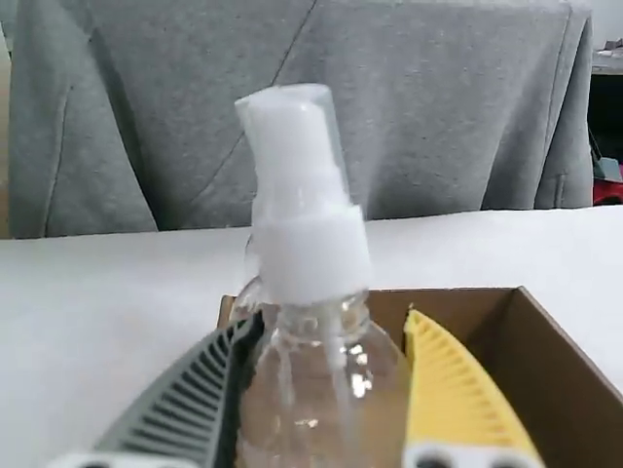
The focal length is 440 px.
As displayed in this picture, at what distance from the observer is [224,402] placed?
8.9 cm

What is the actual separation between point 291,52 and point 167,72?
0.337ft

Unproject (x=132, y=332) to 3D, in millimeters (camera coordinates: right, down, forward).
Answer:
(-112, 61, 274)

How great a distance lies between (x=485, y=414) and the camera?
0.08 m

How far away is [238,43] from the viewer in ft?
1.14

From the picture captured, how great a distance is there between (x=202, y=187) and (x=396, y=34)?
0.21m

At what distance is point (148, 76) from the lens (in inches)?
14.16

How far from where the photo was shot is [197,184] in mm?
412

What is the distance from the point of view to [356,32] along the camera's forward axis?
34.5 cm

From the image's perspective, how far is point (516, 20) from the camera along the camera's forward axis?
37.0 centimetres

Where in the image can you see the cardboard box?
[555, 381]

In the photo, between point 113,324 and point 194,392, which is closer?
point 194,392

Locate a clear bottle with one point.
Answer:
(311,400)

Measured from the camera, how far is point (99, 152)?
1.242ft

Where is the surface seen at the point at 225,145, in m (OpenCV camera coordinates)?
(-0.079, -0.080, 0.392)

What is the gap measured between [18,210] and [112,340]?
21.5cm

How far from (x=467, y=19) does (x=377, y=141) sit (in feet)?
0.39

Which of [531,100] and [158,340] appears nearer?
[158,340]
